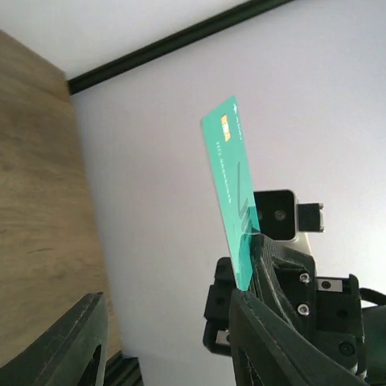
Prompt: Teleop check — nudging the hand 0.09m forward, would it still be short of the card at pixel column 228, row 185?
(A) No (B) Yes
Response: (A)

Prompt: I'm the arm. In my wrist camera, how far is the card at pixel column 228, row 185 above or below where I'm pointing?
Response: Up: 0.019m.

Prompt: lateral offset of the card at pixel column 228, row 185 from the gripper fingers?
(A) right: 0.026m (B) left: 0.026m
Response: (A)

